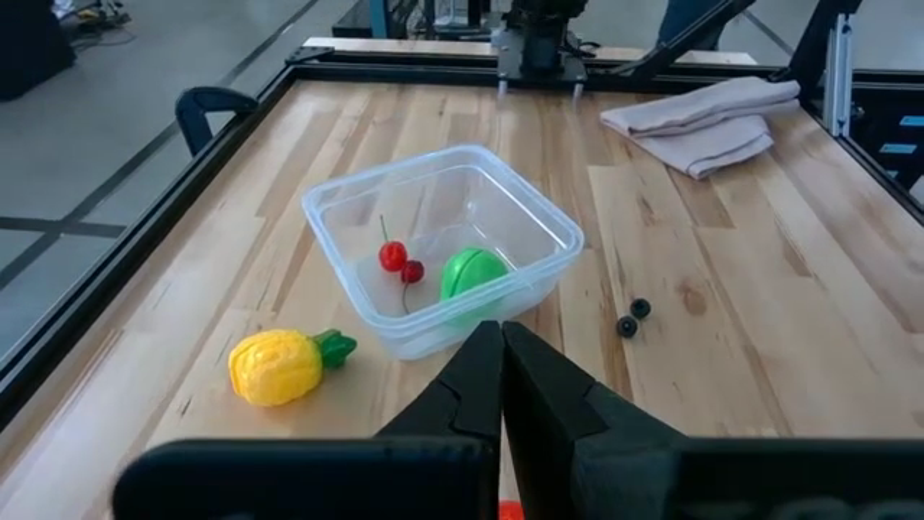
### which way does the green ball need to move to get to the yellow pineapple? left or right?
left

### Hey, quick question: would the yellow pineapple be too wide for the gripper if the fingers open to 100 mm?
no

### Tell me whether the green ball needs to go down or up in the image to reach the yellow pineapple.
down

